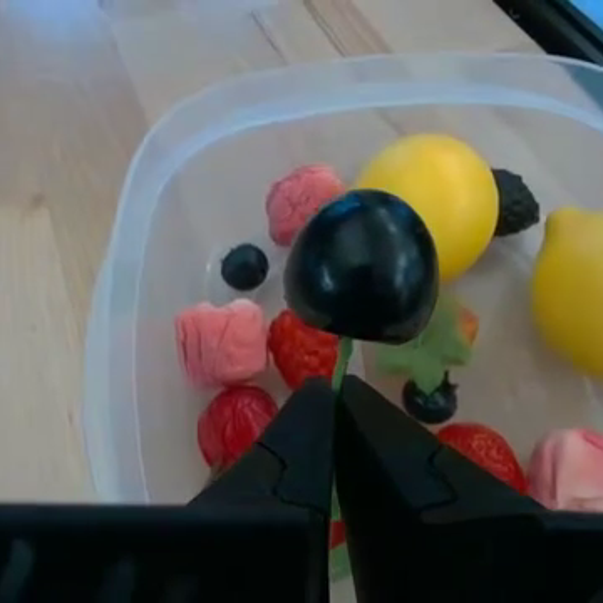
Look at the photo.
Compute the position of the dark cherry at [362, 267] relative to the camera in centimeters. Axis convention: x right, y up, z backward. [1.4, 0.7, -9.6]
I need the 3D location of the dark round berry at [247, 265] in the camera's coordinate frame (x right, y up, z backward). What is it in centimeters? [-1.2, 1.4, -18.0]
